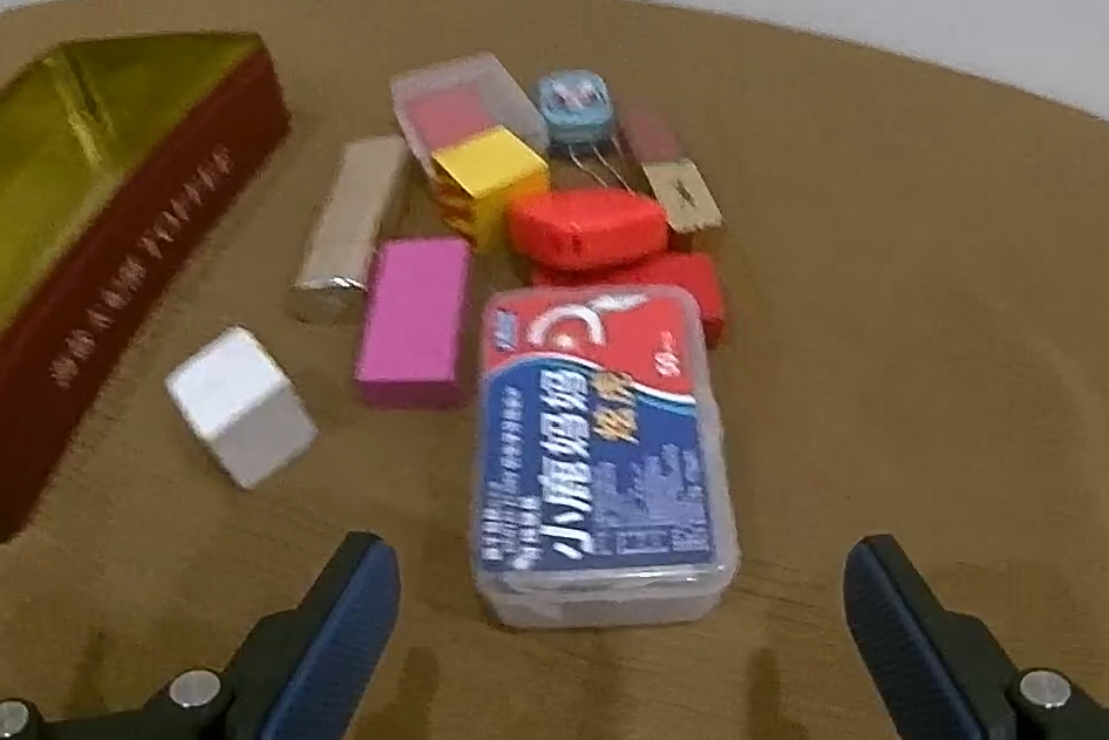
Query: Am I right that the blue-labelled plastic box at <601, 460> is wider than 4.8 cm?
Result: Yes.
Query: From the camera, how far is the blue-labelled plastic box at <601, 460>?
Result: ~18.1 cm.
